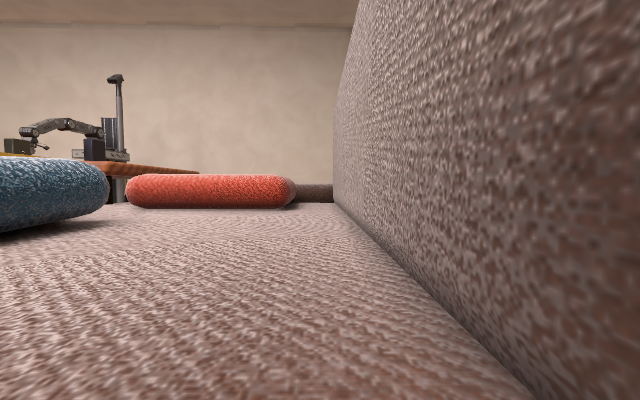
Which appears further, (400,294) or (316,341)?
(400,294)

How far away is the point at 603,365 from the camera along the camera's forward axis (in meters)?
0.078

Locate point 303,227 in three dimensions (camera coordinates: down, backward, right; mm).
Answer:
(59, -555, -36)

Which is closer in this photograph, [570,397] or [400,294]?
[570,397]

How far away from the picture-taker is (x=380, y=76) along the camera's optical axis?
13.84 inches

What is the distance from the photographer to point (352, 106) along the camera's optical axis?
2.046ft

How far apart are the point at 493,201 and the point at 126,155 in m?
3.183

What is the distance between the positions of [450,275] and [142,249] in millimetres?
387

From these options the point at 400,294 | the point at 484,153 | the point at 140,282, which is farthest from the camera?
the point at 140,282

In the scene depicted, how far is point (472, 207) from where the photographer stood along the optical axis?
144 mm

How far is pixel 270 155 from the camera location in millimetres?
3532

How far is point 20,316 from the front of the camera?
0.583 feet

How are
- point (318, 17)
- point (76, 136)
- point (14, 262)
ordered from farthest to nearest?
point (76, 136), point (318, 17), point (14, 262)

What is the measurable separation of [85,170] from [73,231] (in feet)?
0.444

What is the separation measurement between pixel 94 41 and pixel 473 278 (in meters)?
4.968

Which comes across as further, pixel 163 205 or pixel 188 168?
pixel 188 168

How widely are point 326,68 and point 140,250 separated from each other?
3.638 meters

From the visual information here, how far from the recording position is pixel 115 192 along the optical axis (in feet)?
8.533

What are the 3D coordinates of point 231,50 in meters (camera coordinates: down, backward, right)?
(-1.996, -3.444, -1.182)

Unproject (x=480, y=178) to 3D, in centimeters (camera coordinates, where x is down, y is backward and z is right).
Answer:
(-1.1, -13.7, 8.5)

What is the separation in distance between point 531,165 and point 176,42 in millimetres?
4398

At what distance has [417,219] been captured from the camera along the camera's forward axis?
0.727ft

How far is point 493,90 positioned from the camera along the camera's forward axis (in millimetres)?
127
